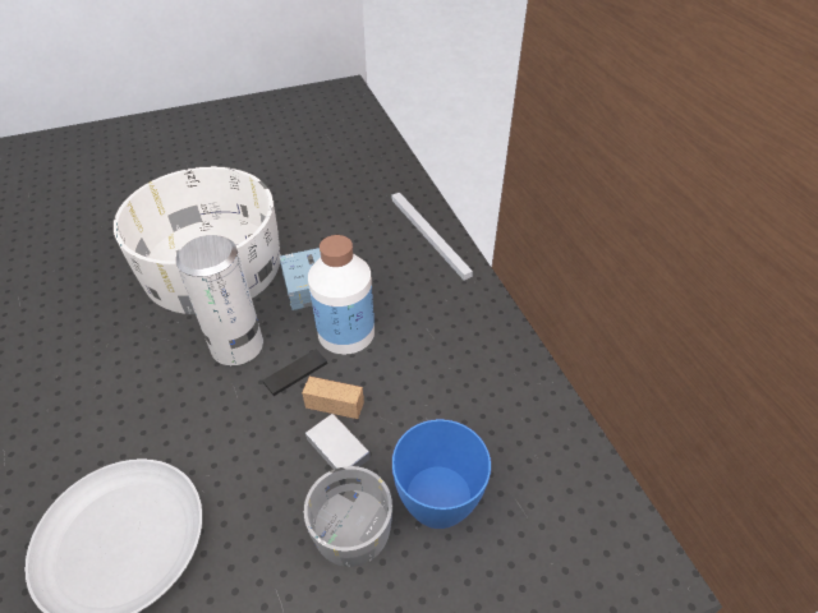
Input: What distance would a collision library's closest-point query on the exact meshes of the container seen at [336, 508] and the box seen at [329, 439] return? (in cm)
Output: ~1.0 cm
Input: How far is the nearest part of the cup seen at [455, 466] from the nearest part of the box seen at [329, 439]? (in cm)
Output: ~4.0 cm
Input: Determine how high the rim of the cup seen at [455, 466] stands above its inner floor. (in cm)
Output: ~5.8 cm
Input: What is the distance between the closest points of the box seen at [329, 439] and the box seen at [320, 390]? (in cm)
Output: ~0.7 cm
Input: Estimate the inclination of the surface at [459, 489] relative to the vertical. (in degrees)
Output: ~90°
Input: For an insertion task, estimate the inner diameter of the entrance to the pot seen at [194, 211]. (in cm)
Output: ~15.9 cm
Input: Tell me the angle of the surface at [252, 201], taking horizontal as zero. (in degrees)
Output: ~87°
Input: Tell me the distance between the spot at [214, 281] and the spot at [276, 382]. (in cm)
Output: ~12.5 cm
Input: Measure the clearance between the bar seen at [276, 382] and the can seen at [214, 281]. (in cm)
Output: ~2.9 cm
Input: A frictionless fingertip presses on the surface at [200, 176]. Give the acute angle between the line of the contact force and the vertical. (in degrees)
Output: ~88°
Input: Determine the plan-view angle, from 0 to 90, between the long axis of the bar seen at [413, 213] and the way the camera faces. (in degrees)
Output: ~29°
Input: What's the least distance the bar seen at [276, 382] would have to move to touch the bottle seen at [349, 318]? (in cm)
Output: ~0.9 cm
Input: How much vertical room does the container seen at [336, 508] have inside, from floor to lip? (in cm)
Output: ~3.4 cm
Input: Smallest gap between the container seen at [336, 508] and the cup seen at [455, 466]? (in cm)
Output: ~0.6 cm
